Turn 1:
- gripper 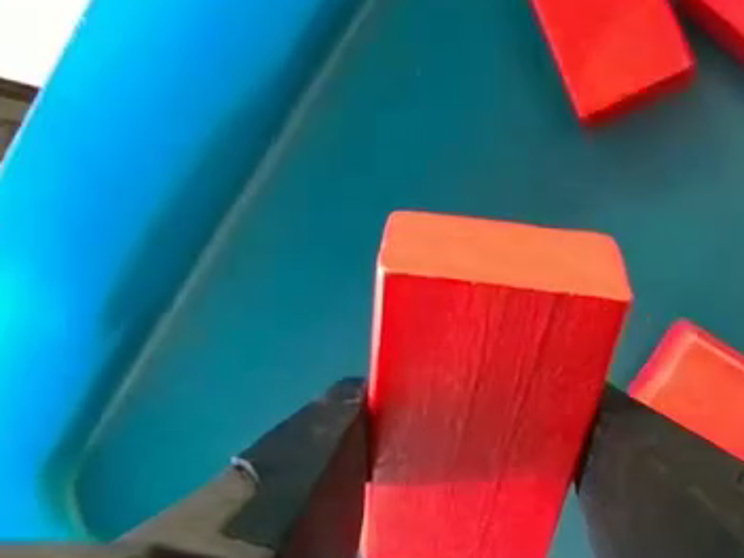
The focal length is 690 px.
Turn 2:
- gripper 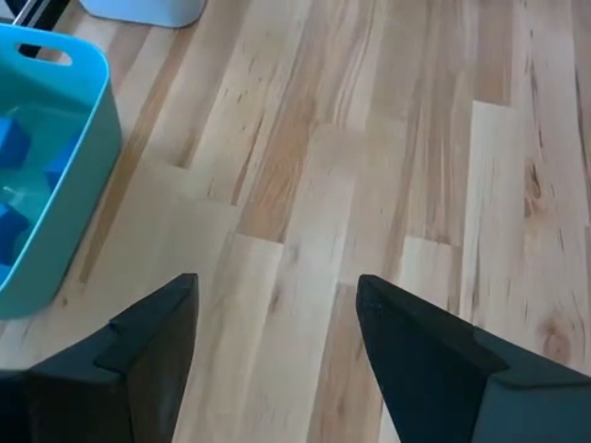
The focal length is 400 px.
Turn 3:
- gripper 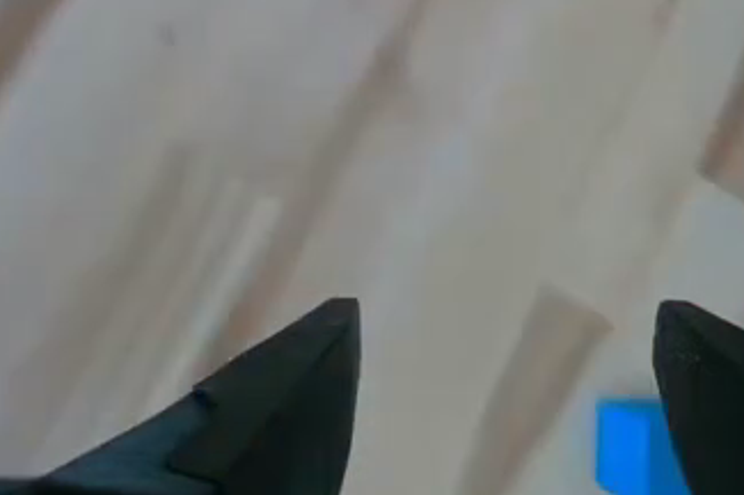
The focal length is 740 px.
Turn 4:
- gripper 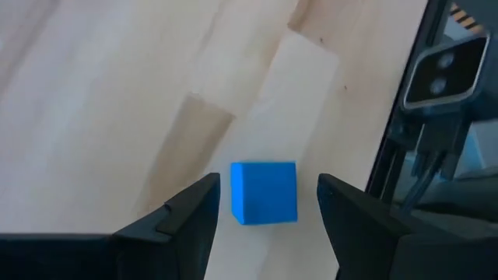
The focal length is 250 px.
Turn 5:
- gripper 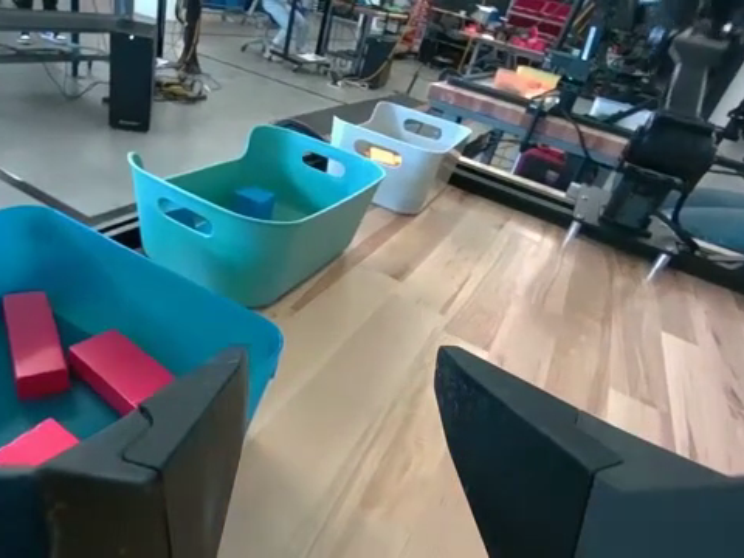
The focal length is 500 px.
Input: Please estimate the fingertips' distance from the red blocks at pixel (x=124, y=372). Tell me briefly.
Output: The fingertips are 18.9 centimeters from the red blocks at pixel (x=124, y=372).
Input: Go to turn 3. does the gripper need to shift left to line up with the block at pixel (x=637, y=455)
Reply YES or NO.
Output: NO
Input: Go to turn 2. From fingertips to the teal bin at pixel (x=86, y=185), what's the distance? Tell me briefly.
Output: Distance is 21.6 centimeters.
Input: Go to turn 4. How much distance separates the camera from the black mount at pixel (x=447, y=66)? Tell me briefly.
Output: Depth: 14.4 centimeters.
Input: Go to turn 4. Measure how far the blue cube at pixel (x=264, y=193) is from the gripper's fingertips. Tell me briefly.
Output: It's 1.2 centimeters.
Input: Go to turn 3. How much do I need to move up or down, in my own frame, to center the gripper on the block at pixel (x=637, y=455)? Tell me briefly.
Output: Target offset 10.8 centimeters down.
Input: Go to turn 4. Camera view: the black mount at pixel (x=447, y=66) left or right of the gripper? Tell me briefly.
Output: Right, as far as I can tell.
